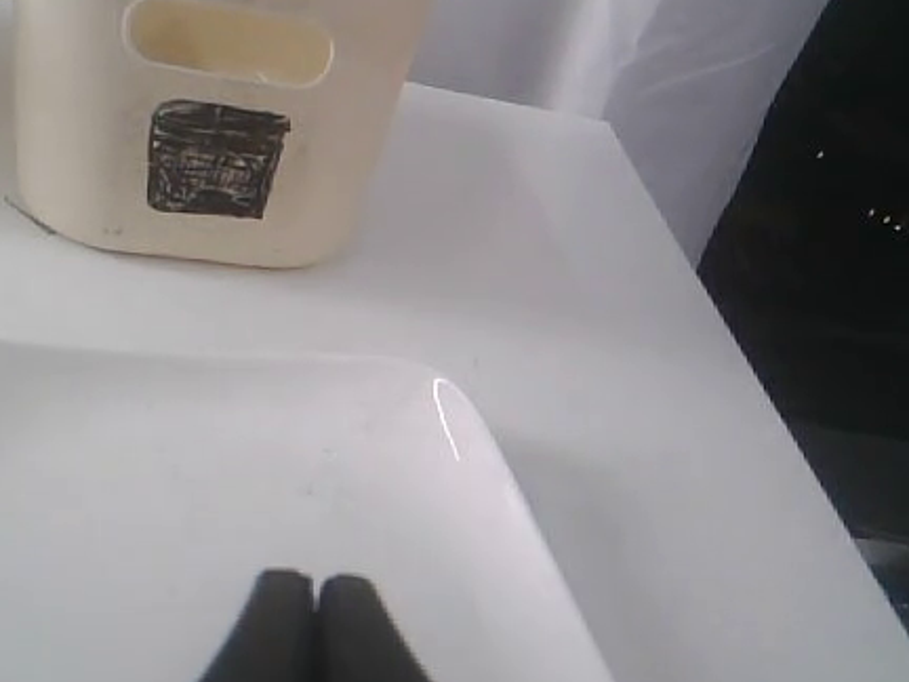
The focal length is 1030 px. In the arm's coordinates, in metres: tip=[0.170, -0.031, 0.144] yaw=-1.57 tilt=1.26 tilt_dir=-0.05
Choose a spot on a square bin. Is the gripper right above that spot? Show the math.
Square bin: pixel (226, 97)
Where the gripper would land: below the picture
Offset right in the picture ≈ -0.021 m
Offset up in the picture ≈ 0.324 m
Picture right, in the arm's axes = (cos(yaw), sin(yaw)) = (cos(-1.57), sin(-1.57)) = (0.001, -1.000)
Picture up, in the arm's axes = (-sin(yaw), cos(yaw)) = (1.000, 0.001)
Move = offset right × picture right + offset up × picture up = -0.021 × (0.001, -1.000) + 0.324 × (1.000, 0.001) = (0.324, 0.021) m
Target = tip + move = (0.170, -0.031) + (0.324, 0.021) = (0.494, -0.010) m
Distance to move = √(0.324² + 0.021²) = 0.325 m
Lined up (within 0.02 m)? 0.325 ≥ 0.02, so no
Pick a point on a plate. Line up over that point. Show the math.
Plate: pixel (68, 535)
Where the gripper would land: below the picture
Offset right in the picture ≈ -0.053 m
Offset up in the picture ≈ 0.158 m
Picture right, in the arm's axes = (cos(yaw), sin(yaw)) = (cos(-1.57), sin(-1.57)) = (0.001, -1.000)
Picture up, in the arm's axes = (-sin(yaw), cos(yaw)) = (1.000, 0.001)
Move = offset right × picture right + offset up × picture up = -0.053 × (0.001, -1.000) + 0.158 × (1.000, 0.001) = (0.158, 0.053) m
Target = tip + move = (0.170, -0.031) + (0.158, 0.053) = (0.328, 0.022) m
Distance to move = √(0.158² + 0.053²) = 0.167 m
Lined up before the move (within 0.02 m)? 0.167 ≥ 0.02, so no
